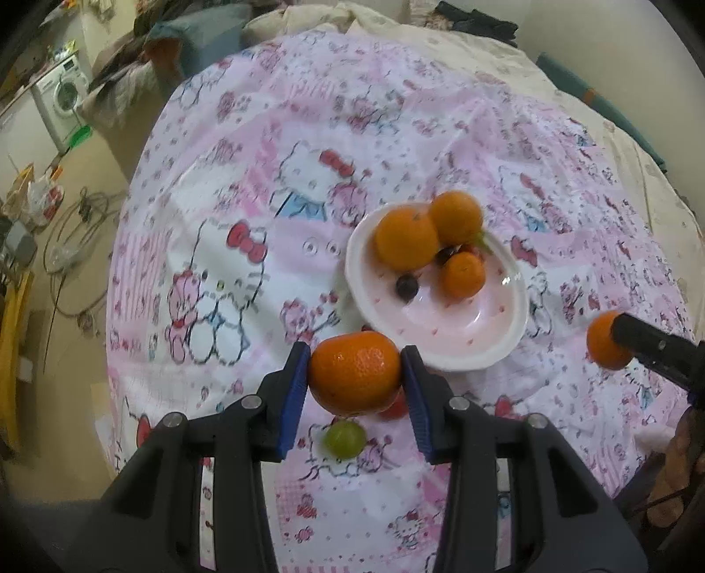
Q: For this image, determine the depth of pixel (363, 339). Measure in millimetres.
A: About 111 mm from the camera.
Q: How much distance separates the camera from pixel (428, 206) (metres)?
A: Approximately 0.299 m.
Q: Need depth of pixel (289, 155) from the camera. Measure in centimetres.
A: Estimated at 30.7 cm.
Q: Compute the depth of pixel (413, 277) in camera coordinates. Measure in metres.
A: Depth: 0.257 m.
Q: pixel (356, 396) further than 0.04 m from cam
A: yes
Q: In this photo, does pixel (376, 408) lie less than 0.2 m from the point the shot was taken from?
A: yes
